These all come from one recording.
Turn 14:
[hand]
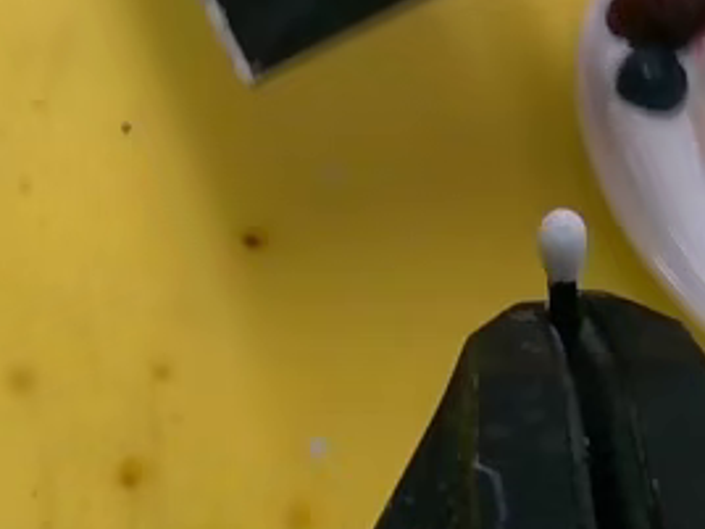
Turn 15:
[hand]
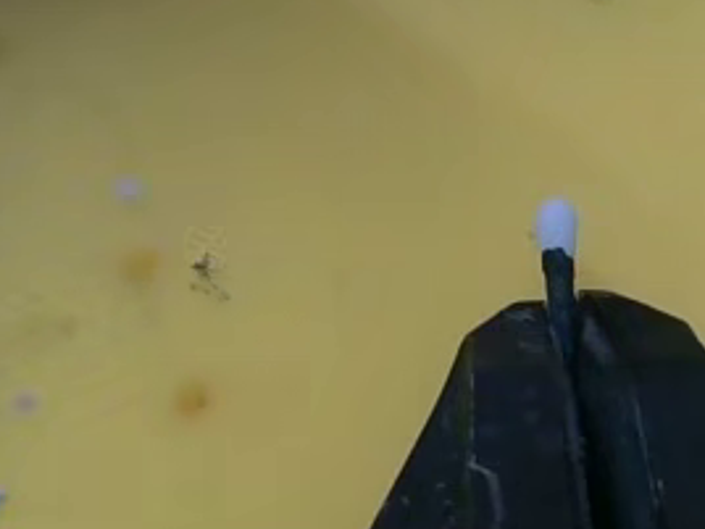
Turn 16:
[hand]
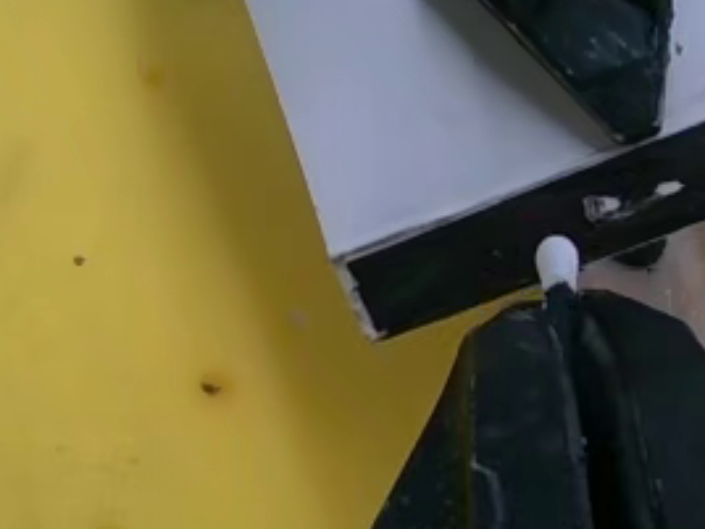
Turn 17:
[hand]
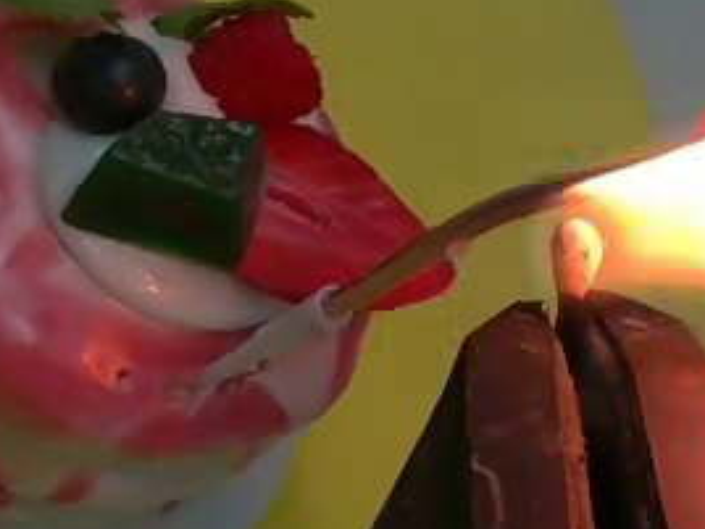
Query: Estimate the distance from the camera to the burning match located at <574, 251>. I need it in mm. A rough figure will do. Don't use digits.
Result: Ninety-two millimetres.
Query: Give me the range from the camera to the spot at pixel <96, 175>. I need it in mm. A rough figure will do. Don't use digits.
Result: One hundred forty-one millimetres.
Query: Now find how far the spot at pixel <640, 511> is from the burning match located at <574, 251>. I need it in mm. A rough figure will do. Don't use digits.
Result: Thirty-one millimetres.
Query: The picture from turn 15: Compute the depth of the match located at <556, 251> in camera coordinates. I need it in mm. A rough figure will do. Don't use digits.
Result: One hundred twelve millimetres.
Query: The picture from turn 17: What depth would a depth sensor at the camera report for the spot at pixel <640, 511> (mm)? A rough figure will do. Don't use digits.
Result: Sixty-six millimetres.
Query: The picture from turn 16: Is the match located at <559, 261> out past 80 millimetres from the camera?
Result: Yes.
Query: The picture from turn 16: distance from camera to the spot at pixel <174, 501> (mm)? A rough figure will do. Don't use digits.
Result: One hundred fifty-five millimetres.
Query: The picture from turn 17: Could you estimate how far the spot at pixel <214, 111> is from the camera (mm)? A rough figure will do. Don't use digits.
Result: One hundred fifty-five millimetres.
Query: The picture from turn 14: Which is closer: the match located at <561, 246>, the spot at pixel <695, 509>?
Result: The spot at pixel <695, 509>.
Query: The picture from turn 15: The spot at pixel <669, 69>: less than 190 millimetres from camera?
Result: Yes.
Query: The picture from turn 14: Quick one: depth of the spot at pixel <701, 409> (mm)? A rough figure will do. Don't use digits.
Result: Seventy-three millimetres.
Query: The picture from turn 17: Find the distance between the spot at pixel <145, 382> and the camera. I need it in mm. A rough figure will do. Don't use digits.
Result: One hundred forty-seven millimetres.
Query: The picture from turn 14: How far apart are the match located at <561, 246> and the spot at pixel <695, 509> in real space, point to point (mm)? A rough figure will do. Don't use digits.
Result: Forty-two millimetres.
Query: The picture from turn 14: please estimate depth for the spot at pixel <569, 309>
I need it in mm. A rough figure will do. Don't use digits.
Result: Ninety-three millimetres.
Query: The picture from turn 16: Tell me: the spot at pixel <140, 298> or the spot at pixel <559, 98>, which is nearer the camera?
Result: The spot at pixel <559, 98>.
